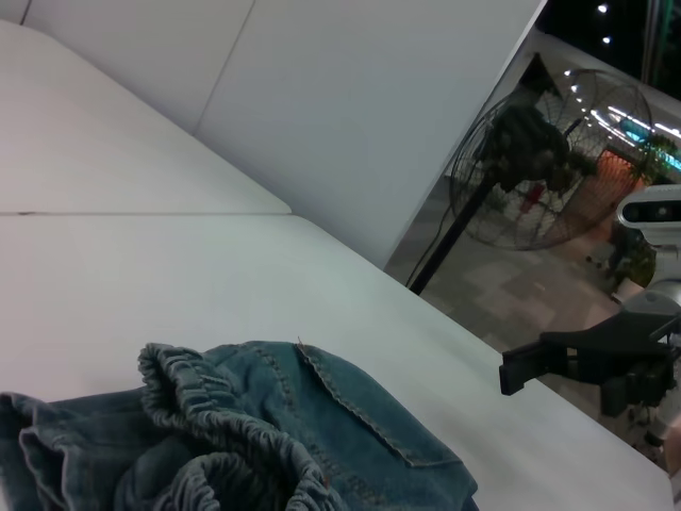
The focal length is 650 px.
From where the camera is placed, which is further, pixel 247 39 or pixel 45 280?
pixel 247 39

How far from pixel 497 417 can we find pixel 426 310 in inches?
8.34

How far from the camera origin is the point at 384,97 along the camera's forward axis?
0.918m

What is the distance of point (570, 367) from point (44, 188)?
0.460 m

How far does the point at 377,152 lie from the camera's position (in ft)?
3.038

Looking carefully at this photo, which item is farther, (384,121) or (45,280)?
(384,121)

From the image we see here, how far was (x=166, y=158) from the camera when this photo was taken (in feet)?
2.756

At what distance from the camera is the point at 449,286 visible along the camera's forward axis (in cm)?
342.7

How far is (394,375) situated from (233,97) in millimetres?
591

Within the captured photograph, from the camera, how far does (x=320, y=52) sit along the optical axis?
95.3 centimetres

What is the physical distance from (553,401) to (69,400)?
583 millimetres

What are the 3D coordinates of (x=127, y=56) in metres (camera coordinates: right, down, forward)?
(-0.342, -0.335, 1.085)

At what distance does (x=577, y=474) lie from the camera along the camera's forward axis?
0.608 m

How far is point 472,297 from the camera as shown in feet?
11.487

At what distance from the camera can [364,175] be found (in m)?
0.934

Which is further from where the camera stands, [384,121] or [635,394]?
[384,121]

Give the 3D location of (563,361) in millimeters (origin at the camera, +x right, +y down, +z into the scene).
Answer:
(165, 74, 469)
